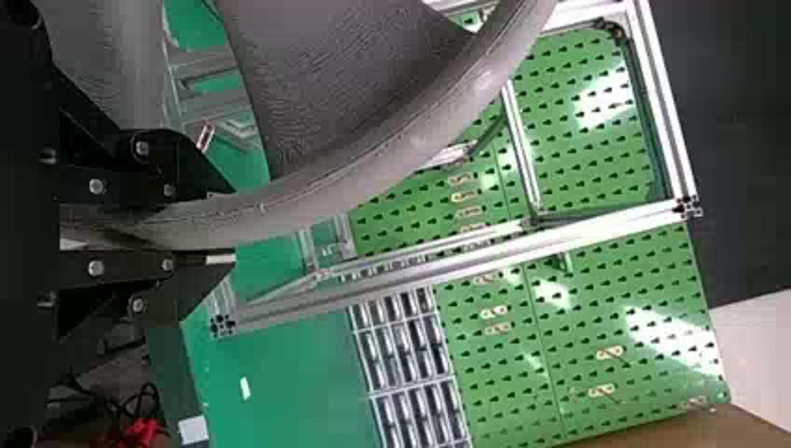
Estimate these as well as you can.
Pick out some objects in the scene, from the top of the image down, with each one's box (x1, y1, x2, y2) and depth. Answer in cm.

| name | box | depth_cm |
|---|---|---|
| metal roller rack | [166, 0, 729, 448] | 118.3 |
| aluminum profile frame | [170, 0, 700, 336] | 35.5 |
| green perforated metal panel | [349, 30, 660, 256] | 118.5 |
| green perforated metal panel | [437, 224, 729, 448] | 118.0 |

